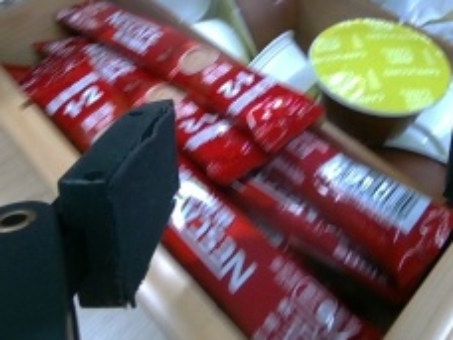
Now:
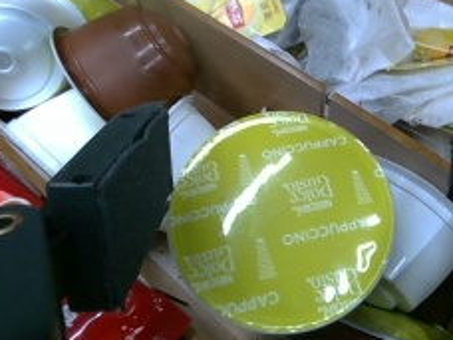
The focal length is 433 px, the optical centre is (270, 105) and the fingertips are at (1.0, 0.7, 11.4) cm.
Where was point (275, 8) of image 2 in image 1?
out of view
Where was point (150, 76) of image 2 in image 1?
[276, 9]
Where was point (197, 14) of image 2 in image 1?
out of view
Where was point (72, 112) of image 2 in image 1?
[219, 30]
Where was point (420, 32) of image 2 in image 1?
out of view
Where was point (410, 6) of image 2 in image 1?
out of view
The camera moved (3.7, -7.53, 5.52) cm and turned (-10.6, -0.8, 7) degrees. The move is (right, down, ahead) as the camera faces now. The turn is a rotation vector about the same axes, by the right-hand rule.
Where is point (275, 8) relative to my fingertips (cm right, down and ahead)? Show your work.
In image 1: out of view, so can't triangulate
Estimated depth: about 16.5 cm
Right of the camera = (x - centre x) * depth / focal length = (275 - 270) * 16.5 / 433 = 0.2 cm
Down from the camera = (y - centre y) * depth / focal length = (8 - 105) * 16.5 / 433 = -3.7 cm
Offset = (right, down, depth) - fingertips = (0.2, -3.7, 16.5) - (1.0, 0.7, 11.4) = (-0.8, -4.4, 5.1) cm
If I closed now, would that point be between the fingertips? no
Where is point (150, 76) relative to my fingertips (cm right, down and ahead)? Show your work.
In image 1: (276, 9)
Lens distortion: small
Without the rotation = (276, 9) rotated by (10.6, 0.8, -7) degrees = (265, -80)
Shift in y = -80 - 76 = -156 px
Pixels from centre = -80 - 105 = -185 px
Depth = (focal length * move down - pixels from centre * move ahead) / shift = (433 * (-7.53) - (-185) * 5.52) / (-156) = (-3260.49 - (-1021.2)) / (-156) = -2239.29 / (-156) = 14.4 cm
Right of the camera = (x - centre x) * depth / focal length = (150 - 270) * 14.4 / 433 = -4.0 cm
Down from the camera = (y - centre y) * depth / focal length = (76 - 105) * 14.4 / 433 = -1.0 cm
Offset = (right, down, depth) - fingertips = (-4.0, -1.0, 14.4) - (1.0, 0.7, 11.4) = (-5.0, -1.7, 3.0) cm
If I closed now, would that point be between the fingertips? no
